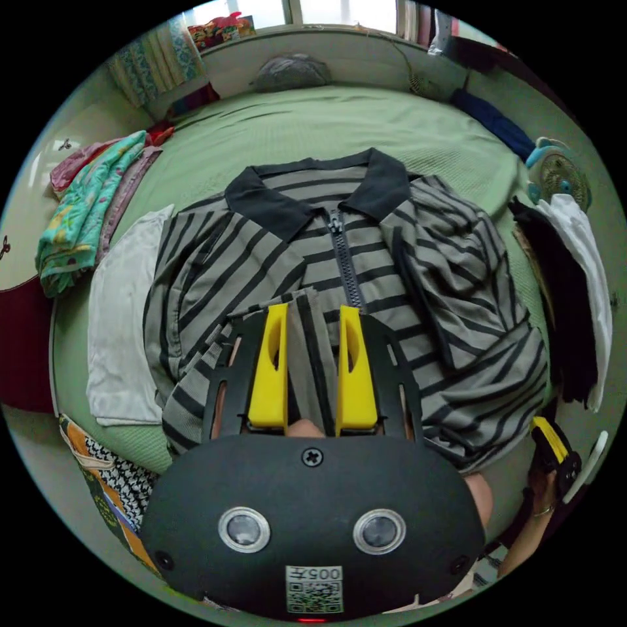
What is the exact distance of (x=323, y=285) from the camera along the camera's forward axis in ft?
0.704

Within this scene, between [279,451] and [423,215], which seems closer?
[279,451]

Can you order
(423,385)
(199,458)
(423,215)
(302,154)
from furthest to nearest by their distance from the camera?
(302,154), (423,215), (423,385), (199,458)

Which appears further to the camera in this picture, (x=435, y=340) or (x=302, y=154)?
(x=302, y=154)

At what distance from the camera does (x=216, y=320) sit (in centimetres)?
20.3

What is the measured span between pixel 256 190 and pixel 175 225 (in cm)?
15.2

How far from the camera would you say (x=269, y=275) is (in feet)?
0.717

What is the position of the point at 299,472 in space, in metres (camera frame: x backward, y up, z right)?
(-0.042, -0.047, -0.004)

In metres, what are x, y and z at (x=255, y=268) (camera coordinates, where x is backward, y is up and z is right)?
(-0.221, 0.057, -0.073)

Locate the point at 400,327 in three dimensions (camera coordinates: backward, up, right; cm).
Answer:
(-19.9, -1.6, 10.1)

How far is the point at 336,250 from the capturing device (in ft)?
0.737

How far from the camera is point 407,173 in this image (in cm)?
23.3

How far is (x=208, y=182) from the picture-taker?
0.288 meters

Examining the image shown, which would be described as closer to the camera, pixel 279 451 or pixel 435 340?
pixel 279 451

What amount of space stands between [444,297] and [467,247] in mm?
81

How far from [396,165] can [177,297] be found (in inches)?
15.76

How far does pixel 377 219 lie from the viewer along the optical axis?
225mm

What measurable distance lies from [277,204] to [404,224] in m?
0.177

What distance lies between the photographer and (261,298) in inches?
8.34

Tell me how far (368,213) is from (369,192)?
45 millimetres

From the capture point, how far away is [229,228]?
0.229 metres

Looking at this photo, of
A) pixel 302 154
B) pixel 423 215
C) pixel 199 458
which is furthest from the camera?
pixel 302 154

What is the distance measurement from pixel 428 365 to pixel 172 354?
31.8 cm
